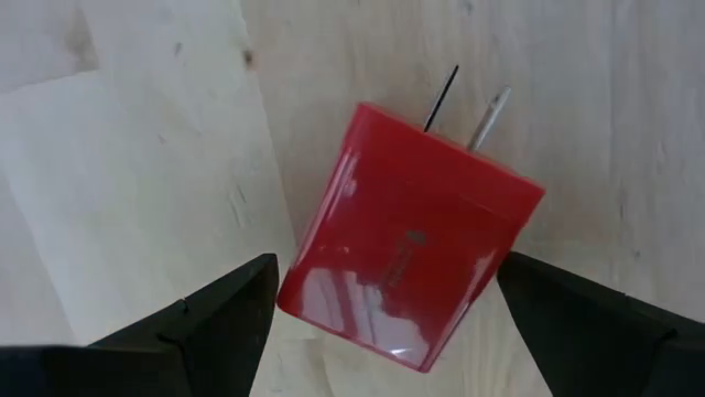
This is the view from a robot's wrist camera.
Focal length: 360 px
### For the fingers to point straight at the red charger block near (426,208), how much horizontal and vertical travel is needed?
In the wrist camera view, aligning the jaws with the red charger block takes a move of 0.7 centimeters to the right and 2.5 centimeters up.

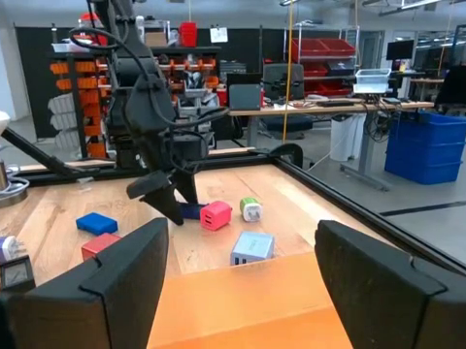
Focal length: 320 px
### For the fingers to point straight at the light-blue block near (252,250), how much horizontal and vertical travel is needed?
In the wrist camera view, aligning the jaws with the light-blue block near (252,250) takes a move of 4.0 centimeters to the right and 16.4 centimeters down.

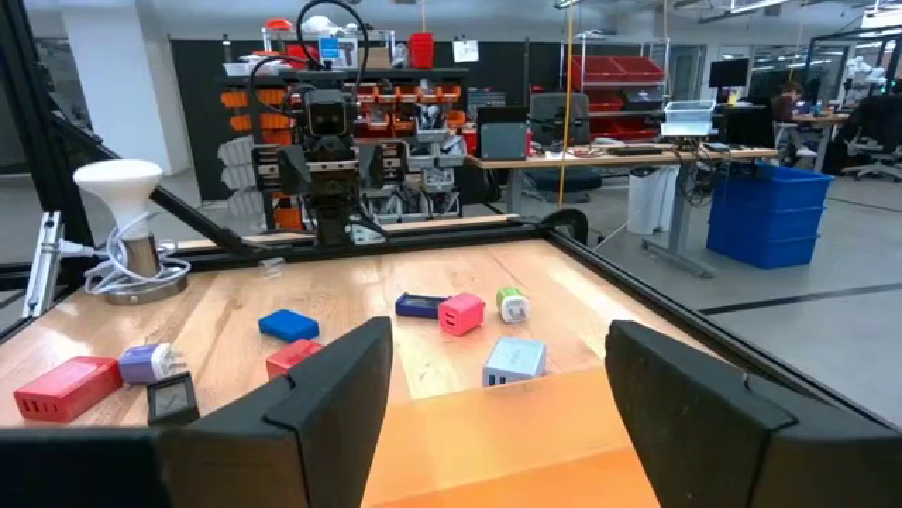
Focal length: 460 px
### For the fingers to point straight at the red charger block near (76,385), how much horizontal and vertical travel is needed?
In the wrist camera view, aligning the jaws with the red charger block near (76,385) takes a move of 32.1 centimeters to the left and 17.3 centimeters down.

